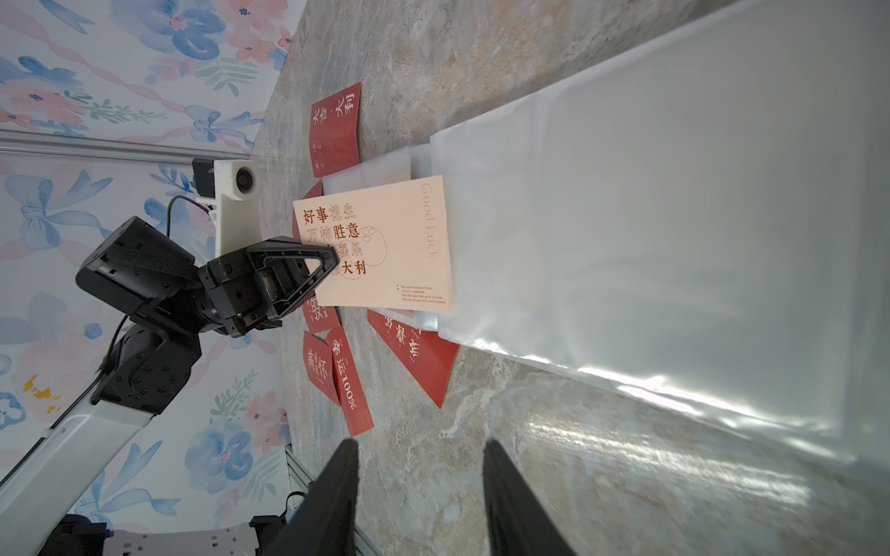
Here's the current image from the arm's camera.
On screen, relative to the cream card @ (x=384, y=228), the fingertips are lower.
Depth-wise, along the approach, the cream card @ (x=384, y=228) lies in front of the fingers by 6.9 in.
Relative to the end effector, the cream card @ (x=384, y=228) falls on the left.
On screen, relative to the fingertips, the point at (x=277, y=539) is lower.
